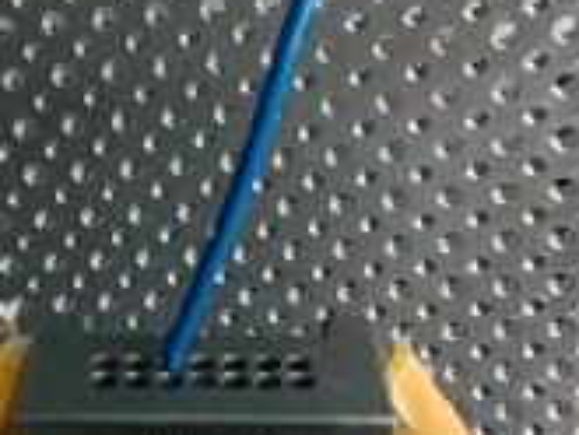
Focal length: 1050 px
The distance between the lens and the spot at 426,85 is 39 cm.
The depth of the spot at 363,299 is 43 cm.
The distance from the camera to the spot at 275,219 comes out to 41 cm.
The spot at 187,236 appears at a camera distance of 42 cm.
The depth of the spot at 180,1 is 38 cm.
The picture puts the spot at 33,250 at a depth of 43 cm.
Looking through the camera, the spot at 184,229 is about 42 cm away.
